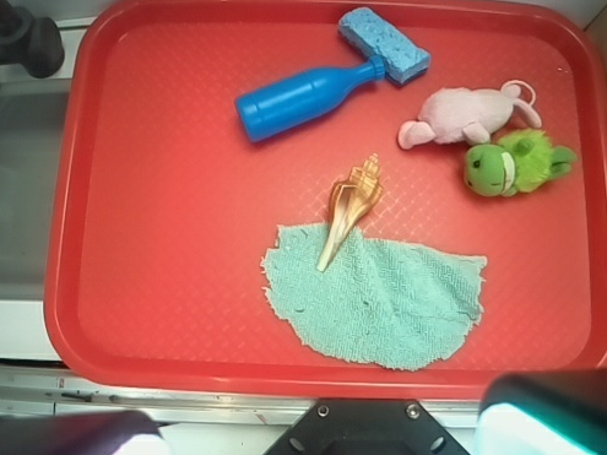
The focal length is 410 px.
Estimate the physical length of the blue bottle from the picture.
a: 53mm
b: 220mm
c: 107mm
d: 26mm
c
What depth would a depth sensor at the camera report for the pink plush mouse?
a: 128mm
b: 543mm
c: 62mm
d: 264mm
d
Hey, how wide's the blue bottle, in mm? No need to be exact.
30mm
